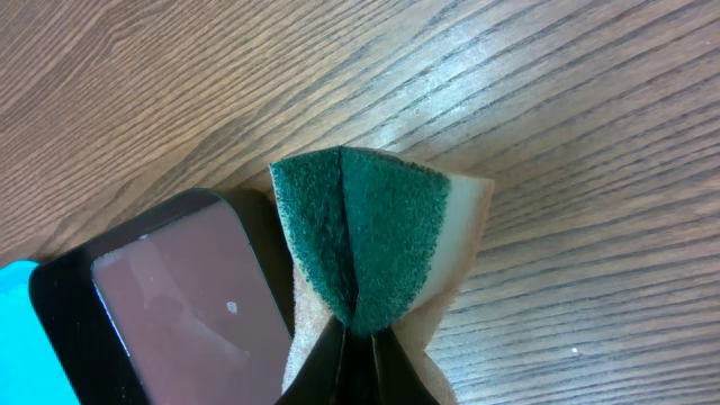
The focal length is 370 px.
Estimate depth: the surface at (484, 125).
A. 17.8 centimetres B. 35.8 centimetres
A
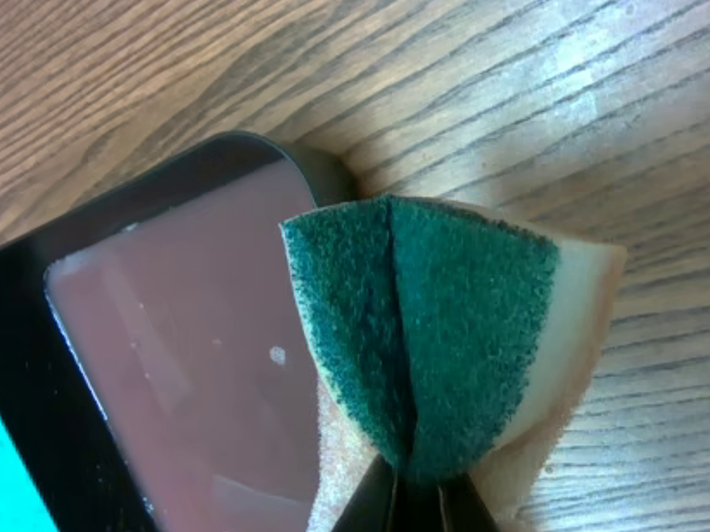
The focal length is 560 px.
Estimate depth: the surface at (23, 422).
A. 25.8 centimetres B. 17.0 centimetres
A
